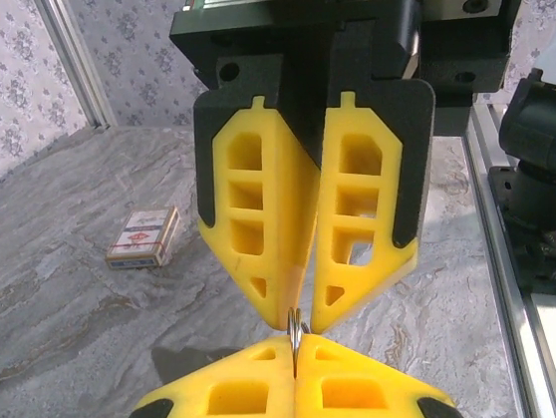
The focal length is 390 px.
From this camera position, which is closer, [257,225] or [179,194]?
[257,225]

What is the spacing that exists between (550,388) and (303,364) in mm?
287

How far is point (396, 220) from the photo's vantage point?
9.6 centimetres

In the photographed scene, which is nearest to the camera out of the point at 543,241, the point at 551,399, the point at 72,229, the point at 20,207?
the point at 551,399

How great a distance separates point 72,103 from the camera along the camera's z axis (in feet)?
2.638

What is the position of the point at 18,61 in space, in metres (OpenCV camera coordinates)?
(-0.454, -0.258, 0.688)

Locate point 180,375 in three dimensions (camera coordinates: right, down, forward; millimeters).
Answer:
(-79, 135, 316)

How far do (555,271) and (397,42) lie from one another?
0.342 m

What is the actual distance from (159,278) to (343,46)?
14.17 inches

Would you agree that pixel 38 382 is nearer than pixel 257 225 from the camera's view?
No

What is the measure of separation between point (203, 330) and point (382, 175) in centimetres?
29.4

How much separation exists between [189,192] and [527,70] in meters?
0.543

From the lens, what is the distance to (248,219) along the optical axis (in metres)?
0.111

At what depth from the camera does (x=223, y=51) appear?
0.385 feet

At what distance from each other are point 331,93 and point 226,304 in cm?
30.3

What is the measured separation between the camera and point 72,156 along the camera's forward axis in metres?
0.686

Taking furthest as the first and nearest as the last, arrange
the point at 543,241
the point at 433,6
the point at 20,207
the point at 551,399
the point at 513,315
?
the point at 20,207
the point at 543,241
the point at 513,315
the point at 551,399
the point at 433,6

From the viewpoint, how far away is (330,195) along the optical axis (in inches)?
3.95

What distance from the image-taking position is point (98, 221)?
51.0cm

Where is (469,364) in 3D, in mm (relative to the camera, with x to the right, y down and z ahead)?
(146, 118, 290)

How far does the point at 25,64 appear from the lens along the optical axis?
0.701 metres

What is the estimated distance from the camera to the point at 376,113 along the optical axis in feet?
0.311
